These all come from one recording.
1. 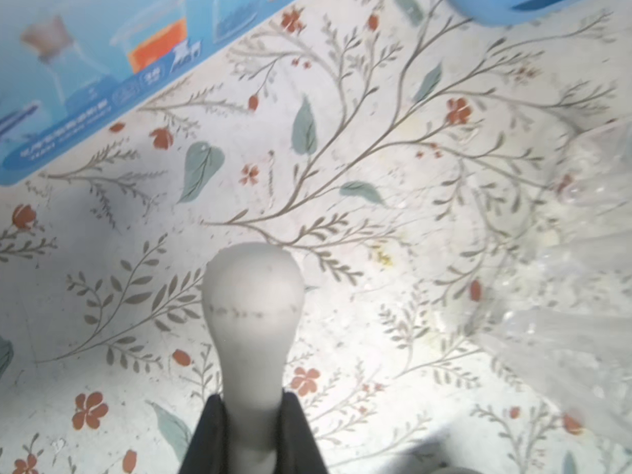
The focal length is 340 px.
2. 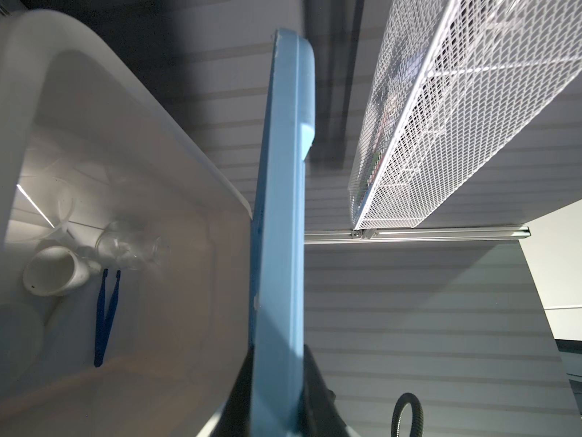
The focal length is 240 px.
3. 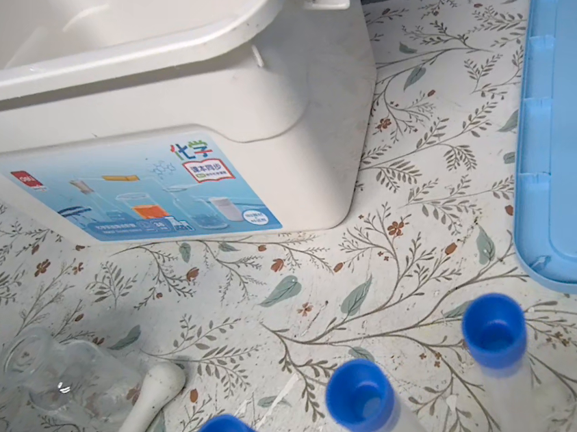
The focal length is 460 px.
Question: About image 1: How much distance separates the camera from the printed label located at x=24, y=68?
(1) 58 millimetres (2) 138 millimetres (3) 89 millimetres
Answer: (3) 89 millimetres

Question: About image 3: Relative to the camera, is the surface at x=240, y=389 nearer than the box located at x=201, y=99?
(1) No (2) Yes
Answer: (1) No

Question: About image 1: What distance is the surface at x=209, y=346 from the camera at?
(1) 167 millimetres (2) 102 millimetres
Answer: (1) 167 millimetres

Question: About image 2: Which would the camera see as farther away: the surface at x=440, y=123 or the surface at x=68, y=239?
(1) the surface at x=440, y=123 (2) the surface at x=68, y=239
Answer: (2) the surface at x=68, y=239

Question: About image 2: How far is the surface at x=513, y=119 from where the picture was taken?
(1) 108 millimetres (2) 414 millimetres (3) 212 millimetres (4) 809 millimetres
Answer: (3) 212 millimetres

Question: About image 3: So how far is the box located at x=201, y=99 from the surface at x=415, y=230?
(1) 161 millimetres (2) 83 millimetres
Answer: (1) 161 millimetres

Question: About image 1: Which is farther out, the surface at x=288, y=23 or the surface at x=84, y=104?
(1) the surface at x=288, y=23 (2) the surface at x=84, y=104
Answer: (1) the surface at x=288, y=23

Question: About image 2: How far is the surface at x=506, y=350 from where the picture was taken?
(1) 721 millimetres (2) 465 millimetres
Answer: (1) 721 millimetres

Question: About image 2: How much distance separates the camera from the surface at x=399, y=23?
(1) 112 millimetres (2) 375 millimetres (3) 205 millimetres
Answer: (3) 205 millimetres

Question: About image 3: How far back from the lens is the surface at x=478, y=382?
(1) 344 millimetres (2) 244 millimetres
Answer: (2) 244 millimetres

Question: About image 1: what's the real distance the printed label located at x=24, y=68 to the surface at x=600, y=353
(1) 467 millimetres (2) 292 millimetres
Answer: (2) 292 millimetres

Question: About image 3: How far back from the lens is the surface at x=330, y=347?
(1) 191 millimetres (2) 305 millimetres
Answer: (2) 305 millimetres

